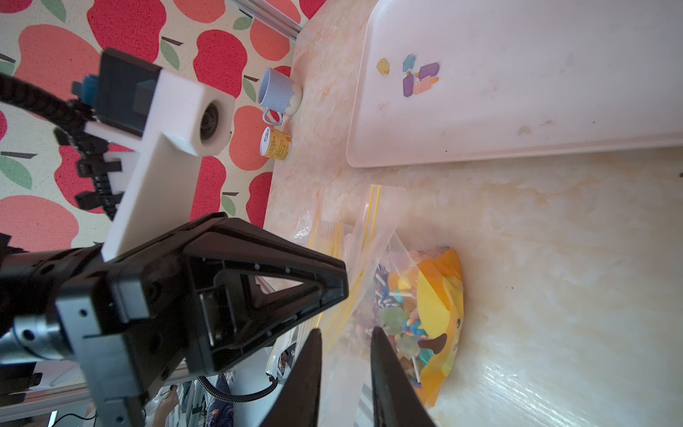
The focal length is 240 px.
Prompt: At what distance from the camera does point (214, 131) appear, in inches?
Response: 4.6 in

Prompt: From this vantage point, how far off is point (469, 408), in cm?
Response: 21.2 cm

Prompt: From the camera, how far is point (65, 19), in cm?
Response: 50.9 cm

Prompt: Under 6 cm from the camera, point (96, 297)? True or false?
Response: false

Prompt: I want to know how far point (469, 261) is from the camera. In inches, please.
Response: 9.2 in

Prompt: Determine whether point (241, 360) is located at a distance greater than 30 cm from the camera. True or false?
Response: false

